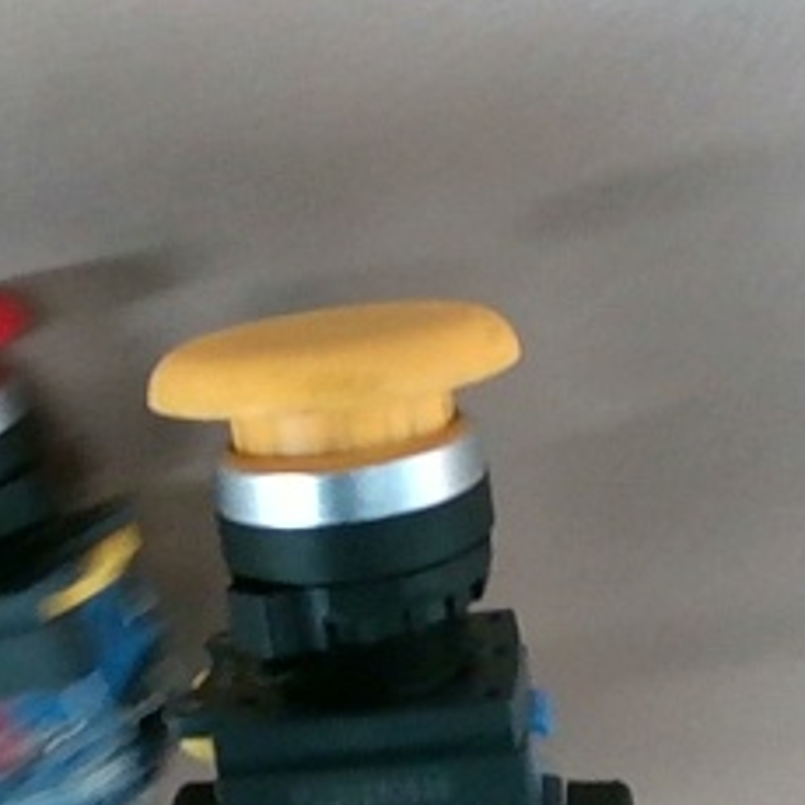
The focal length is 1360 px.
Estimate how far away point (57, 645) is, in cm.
19.0
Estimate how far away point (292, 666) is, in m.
0.145
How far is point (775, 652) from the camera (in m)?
0.217
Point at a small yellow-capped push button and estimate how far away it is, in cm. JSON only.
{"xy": [337, 379], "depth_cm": 13.9}
